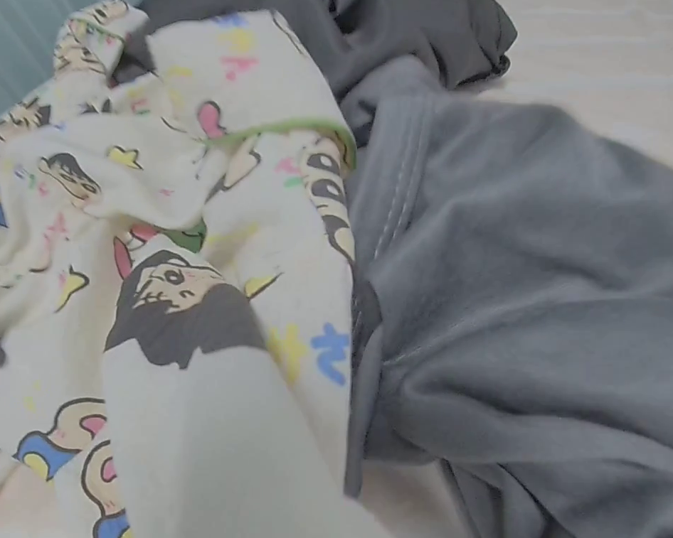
- Check if the spot at (76, 264) is closer to camera than the spot at (109, 202). Answer in JSON.
- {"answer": true}
- Looking at this photo, what's the depth of the spot at (427, 54) in cm? Answer in JSON.
- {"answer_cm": 17.1}
- What's the range from the camera to the spot at (212, 94) in cm? Answer in JSON.
- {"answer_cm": 11.7}
- What distance is the spot at (39, 428) from the camera at in cm? Answer in JSON.
- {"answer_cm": 8.6}
- Looking at this photo, what's the depth of the spot at (111, 242) in cm? Answer in JSON.
- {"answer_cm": 12.7}
